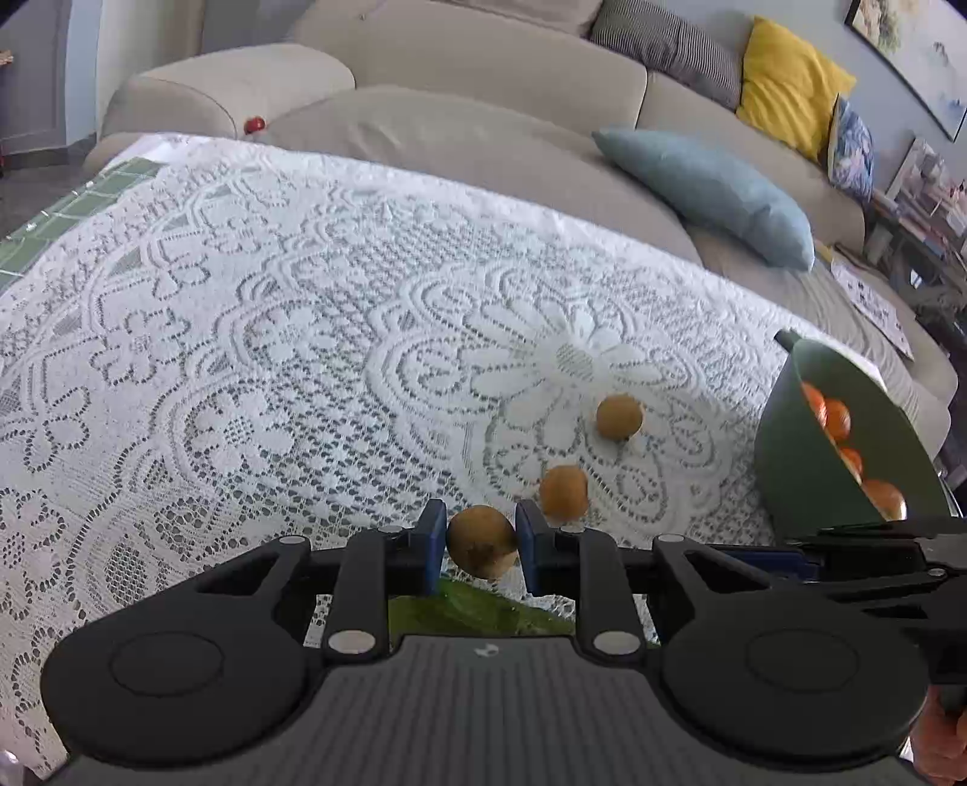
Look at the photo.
Q: Which would be easier to squeeze onto a nearly full shelf, the blue cushion at (710, 187) or the small round brown fruit at (565, 484)?
A: the small round brown fruit
Q: Would nudging the camera leftward bring the green bowl at (810, 492) closer to the middle of the view?
A: no
Q: If held right in front of the wrist camera, which would block less of the view, the blue cushion at (710, 187) or the small round brown fruit at (565, 484)?
A: the small round brown fruit
Q: If a pan meant to centre the green bowl at (810, 492) went the right way but far too far, which edge of the view would the green bowl at (810, 492) drift toward, right or left?
A: left
